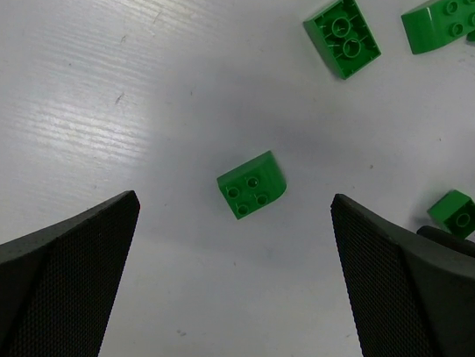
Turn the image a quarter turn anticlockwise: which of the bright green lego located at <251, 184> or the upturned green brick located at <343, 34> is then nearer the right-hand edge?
the bright green lego
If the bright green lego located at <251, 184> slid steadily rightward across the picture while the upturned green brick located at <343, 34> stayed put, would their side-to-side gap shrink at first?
yes
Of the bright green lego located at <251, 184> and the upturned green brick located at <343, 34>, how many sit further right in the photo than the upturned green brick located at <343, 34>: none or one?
none
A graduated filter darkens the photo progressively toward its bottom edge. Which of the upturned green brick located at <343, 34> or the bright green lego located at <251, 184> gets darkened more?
the bright green lego
